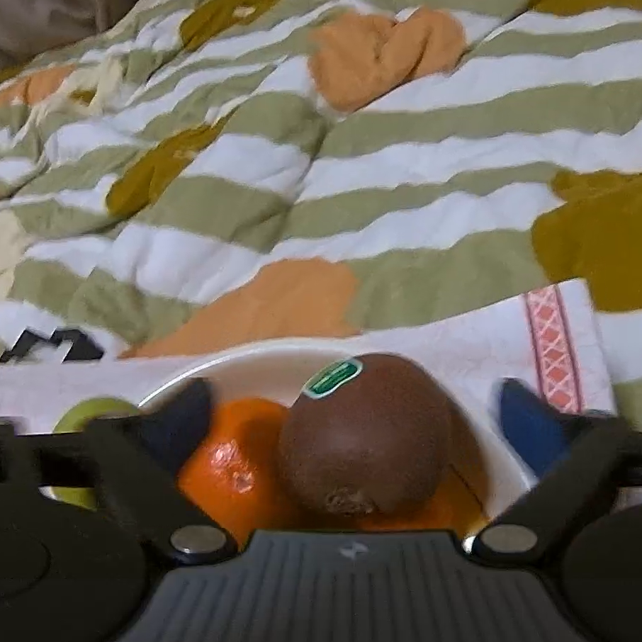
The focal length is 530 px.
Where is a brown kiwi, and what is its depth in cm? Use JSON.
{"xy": [365, 434], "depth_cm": 13.9}
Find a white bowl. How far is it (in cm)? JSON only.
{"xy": [275, 370], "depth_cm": 21.2}
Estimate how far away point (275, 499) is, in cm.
16.2
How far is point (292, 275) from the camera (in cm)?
47.2
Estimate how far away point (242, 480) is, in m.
0.164
